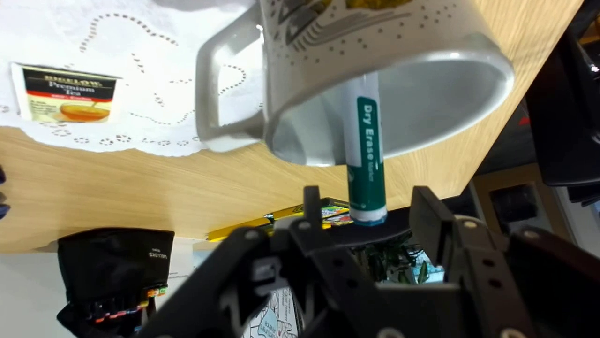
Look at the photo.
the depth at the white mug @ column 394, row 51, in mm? Approx. 92 mm
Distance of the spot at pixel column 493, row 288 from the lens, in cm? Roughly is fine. Approx. 9 cm
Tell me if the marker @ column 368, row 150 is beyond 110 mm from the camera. Yes
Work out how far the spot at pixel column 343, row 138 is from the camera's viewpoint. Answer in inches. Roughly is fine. Approx. 7 in
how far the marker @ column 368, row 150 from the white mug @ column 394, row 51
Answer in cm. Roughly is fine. Approx. 6 cm
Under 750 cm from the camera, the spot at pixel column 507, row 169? Yes
